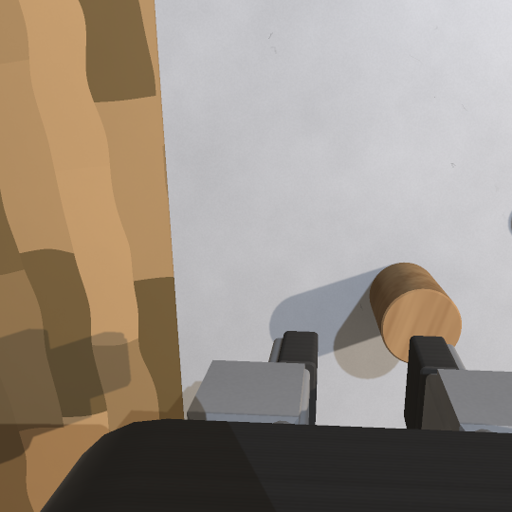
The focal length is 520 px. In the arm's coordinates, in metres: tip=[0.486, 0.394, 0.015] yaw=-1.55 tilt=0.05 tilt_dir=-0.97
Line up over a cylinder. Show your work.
Cylinder: pixel (411, 308)
Where the gripper would land: (340, 275)
Offset right in the picture ≈ 0.026 m
Offset up in the picture ≈ -0.002 m
Picture right, in the arm's axes = (cos(yaw), sin(yaw)) = (cos(-1.55), sin(-1.55)) = (0.021, -1.000)
Picture up, in the arm's axes = (-sin(yaw), cos(yaw)) = (1.000, 0.021)
Move = offset right · picture right + offset up · picture up = 0.026 · (0.021, -1.000) + (-0.002) · (1.000, 0.021) = (-0.001, -0.026) m
New position = tip + move = (0.486, 0.394) + (-0.001, -0.026) = (0.485, 0.368) m
Distance to move = √((-0.001)² + (-0.026)²) = 0.026 m
Lined up before the move (within 0.02 m)? 0.026 ≥ 0.02, so no
